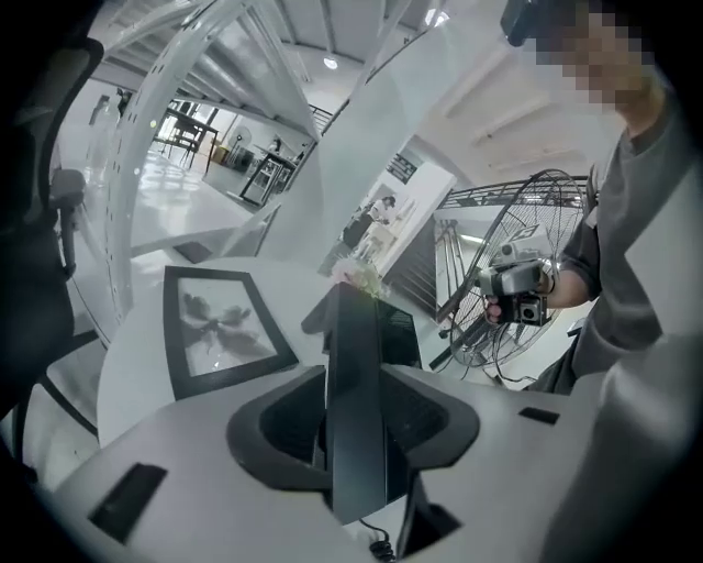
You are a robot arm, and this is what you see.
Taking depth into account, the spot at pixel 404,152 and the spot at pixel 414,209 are 2.372 m apart.
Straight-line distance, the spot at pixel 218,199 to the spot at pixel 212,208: 0.139 m.
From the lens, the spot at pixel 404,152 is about 3.578 m away.
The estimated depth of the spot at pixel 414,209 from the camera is 2.636 m.
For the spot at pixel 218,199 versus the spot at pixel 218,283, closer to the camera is the spot at pixel 218,283.
